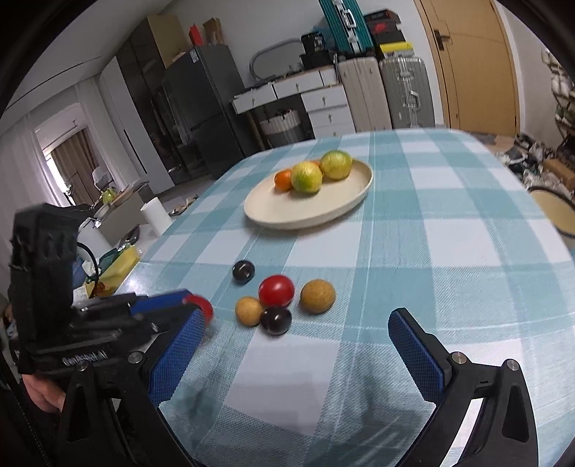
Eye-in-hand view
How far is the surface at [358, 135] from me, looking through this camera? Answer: In this image, the depth of the surface at [358, 135] is roughly 55.2 centimetres.
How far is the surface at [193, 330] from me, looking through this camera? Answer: In this image, the depth of the surface at [193, 330] is roughly 9.5 centimetres.
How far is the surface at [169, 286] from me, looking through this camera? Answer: In this image, the depth of the surface at [169, 286] is roughly 29.1 centimetres.
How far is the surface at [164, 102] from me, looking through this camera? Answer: In this image, the depth of the surface at [164, 102] is roughly 201.0 centimetres.
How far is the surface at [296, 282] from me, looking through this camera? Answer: In this image, the depth of the surface at [296, 282] is roughly 21.8 centimetres.
